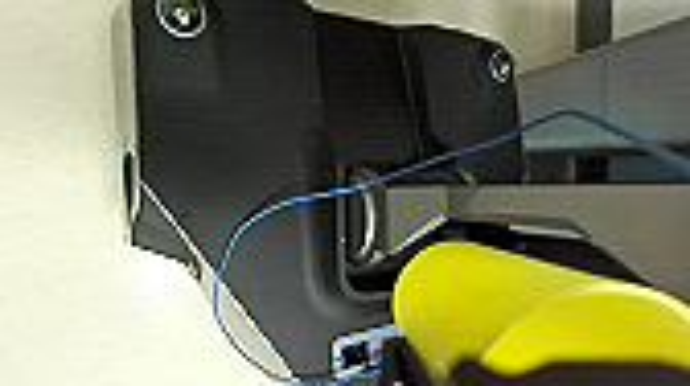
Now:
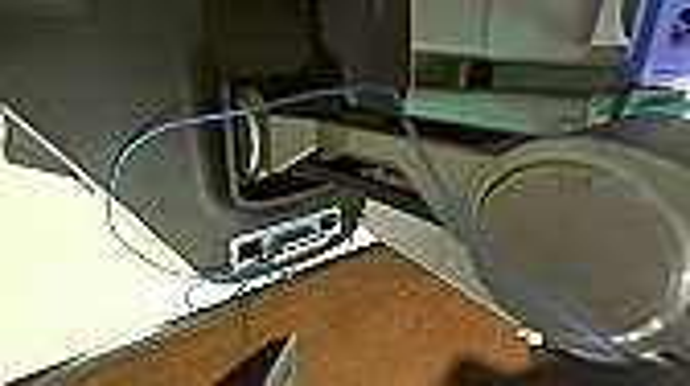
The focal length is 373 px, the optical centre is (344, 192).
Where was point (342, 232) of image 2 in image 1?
hidden
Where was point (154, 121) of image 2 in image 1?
[269, 199]
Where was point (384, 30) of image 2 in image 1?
[491, 117]
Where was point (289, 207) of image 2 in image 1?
hidden
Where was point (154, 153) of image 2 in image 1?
[266, 234]
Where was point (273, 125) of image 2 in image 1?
[391, 199]
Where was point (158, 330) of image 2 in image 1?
out of view
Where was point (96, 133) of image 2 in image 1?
[214, 211]
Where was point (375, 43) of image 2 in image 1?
[484, 129]
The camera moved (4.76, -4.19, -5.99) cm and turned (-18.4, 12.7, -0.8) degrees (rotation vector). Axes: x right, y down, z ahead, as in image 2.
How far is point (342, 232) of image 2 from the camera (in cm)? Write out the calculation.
Same point in image 1: hidden, so can't triangulate
Depth by eye ≈ 71.2 cm
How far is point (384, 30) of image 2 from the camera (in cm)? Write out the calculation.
Same point in image 1: (491, 117)
Lens distortion: small
With the camera's turn undone = (491, 117) rotated by (18.4, -12.7, 0.8) degrees = (415, -10)
Shift in y = -10 - 30 = -40 px
Pixels from centre = -10 - 192 = -202 px
Depth = (focal length × move down - pixels from centre × move ahead) / shift = (373 × (-4.19) - (-202) × (-5.99)) / (-40) = (-1562.87 - 1209.98) / (-40) = -2772.85 / (-40) = 69.3 cm
